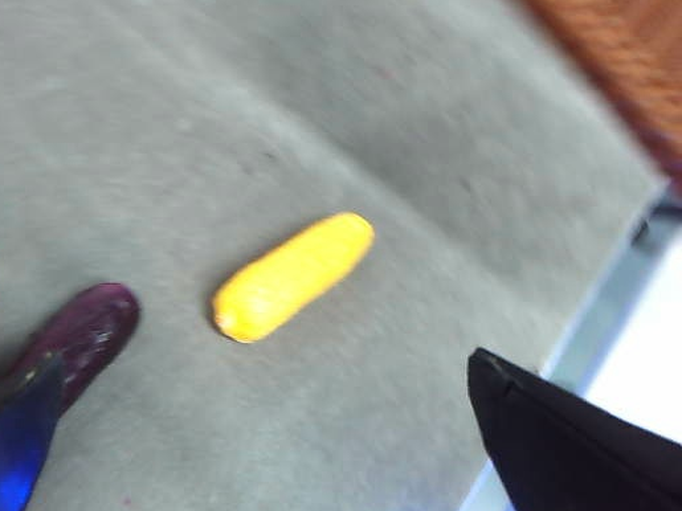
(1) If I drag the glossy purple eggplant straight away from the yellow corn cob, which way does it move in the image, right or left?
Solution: left
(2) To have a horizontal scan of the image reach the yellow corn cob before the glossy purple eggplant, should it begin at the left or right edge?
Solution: right
